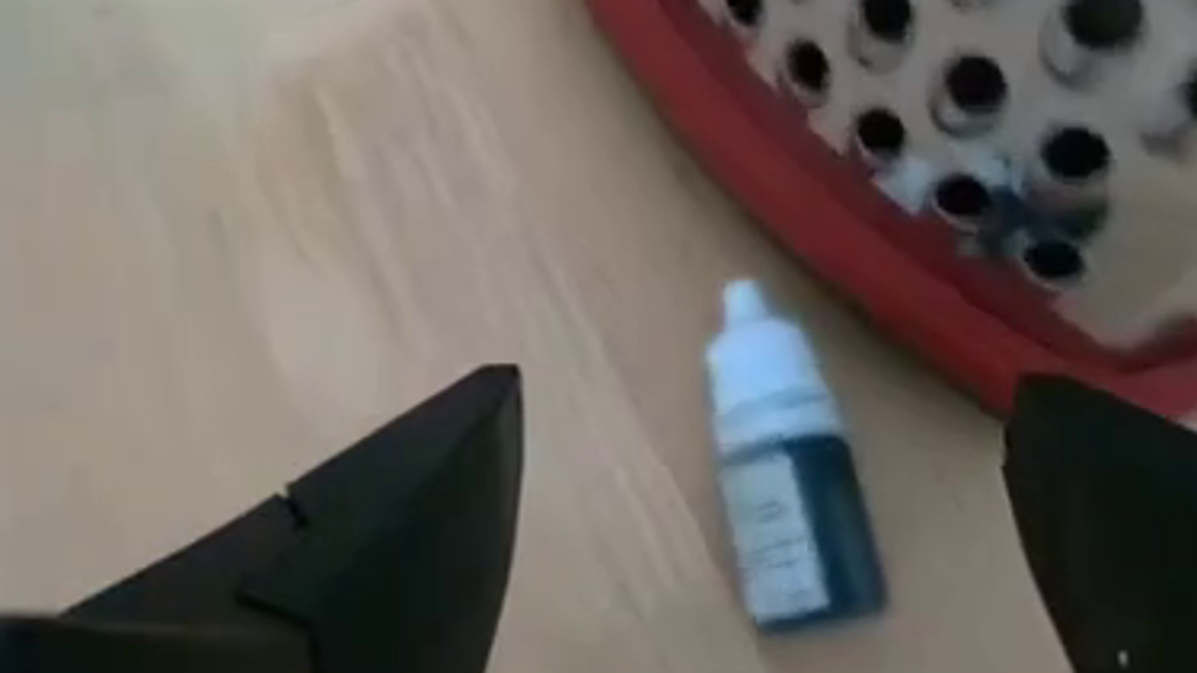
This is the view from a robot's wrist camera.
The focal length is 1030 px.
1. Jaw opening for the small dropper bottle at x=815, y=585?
16 mm
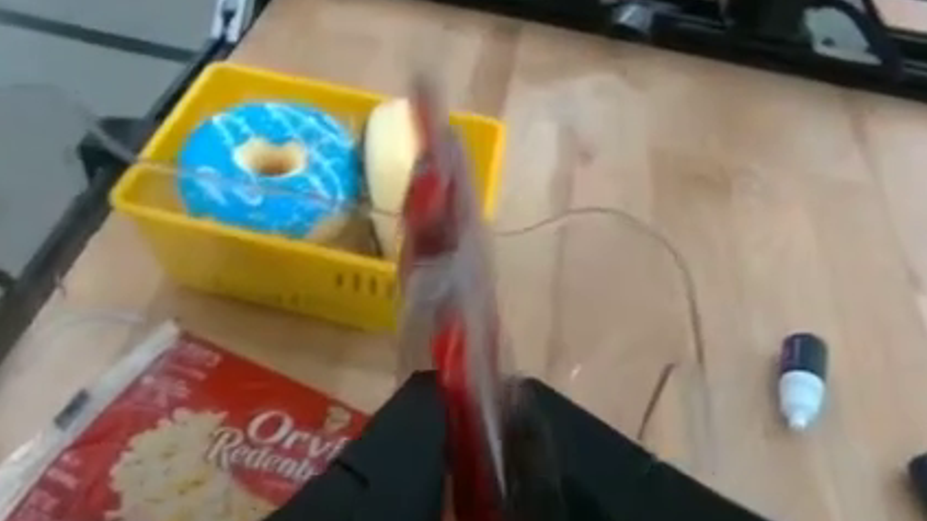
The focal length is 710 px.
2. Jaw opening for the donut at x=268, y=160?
78 mm
